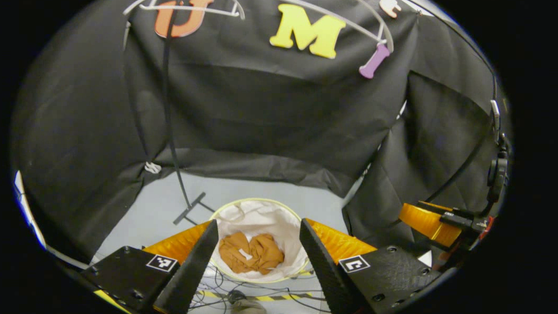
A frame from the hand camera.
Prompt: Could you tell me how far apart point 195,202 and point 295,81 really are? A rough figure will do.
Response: 98 cm.

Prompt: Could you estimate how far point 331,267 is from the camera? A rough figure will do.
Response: 8 cm.

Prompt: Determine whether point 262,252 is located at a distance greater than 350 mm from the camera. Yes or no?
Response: Yes.

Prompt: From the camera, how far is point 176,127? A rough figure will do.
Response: 84 cm.

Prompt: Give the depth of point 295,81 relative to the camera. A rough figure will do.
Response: 72 cm.

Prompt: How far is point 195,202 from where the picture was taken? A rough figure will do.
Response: 94 cm.

